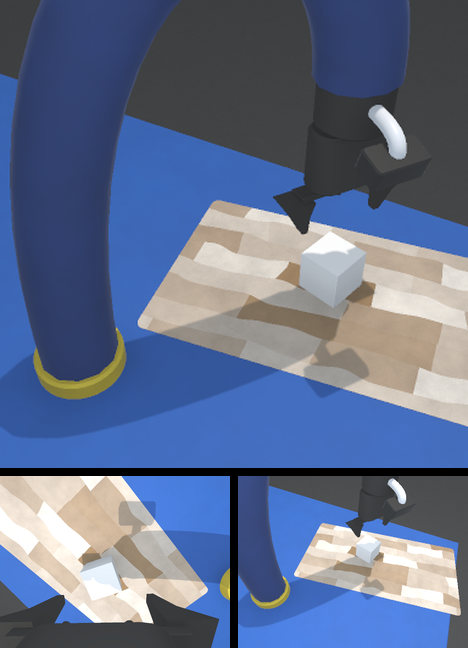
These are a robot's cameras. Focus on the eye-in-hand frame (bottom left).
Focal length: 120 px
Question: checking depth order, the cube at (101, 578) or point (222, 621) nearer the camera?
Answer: the cube at (101, 578)

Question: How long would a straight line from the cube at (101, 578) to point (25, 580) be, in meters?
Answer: 0.160 meters

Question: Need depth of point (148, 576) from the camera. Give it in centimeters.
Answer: 23.2 centimeters

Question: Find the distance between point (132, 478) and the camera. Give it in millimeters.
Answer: 187 millimeters

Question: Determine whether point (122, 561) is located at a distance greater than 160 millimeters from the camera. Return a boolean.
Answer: true

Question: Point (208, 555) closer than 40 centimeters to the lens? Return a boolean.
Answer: true

